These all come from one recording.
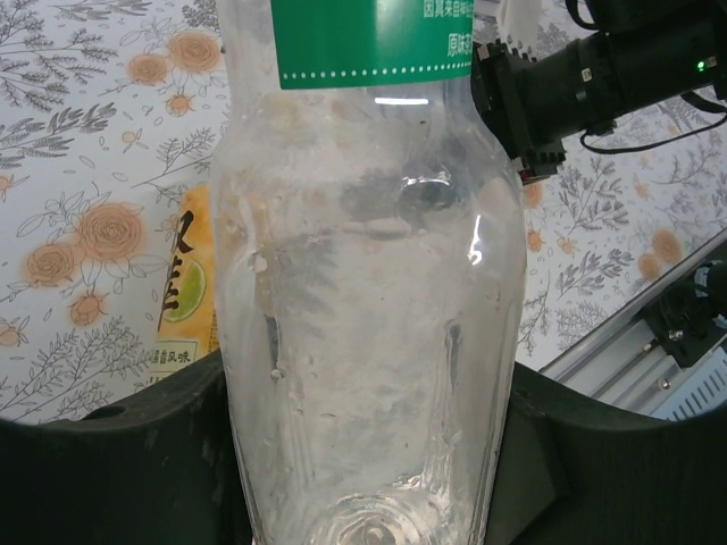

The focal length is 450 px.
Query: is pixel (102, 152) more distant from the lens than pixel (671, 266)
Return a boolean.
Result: False
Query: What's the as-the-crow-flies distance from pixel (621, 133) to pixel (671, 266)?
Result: Roughly 16.1 cm.
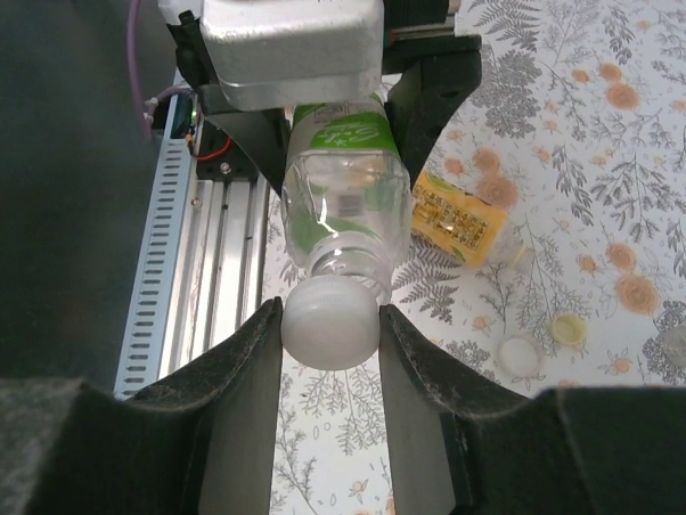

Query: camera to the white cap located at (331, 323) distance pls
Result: Roughly 13.6 cm.
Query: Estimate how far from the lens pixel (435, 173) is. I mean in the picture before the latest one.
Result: Roughly 7.1 cm.
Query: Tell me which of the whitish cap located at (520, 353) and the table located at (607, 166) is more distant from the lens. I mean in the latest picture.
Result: The table.
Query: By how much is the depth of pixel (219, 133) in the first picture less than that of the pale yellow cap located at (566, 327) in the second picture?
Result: 8.0 cm.
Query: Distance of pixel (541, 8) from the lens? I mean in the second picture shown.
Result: Roughly 61.8 cm.
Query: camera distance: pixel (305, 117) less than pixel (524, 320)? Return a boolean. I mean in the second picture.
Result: True
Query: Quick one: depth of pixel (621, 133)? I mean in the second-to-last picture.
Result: Roughly 50.7 cm.
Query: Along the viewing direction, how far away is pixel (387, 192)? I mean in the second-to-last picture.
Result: Roughly 6.9 cm.
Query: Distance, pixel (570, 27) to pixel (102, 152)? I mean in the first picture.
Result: Roughly 53.4 cm.
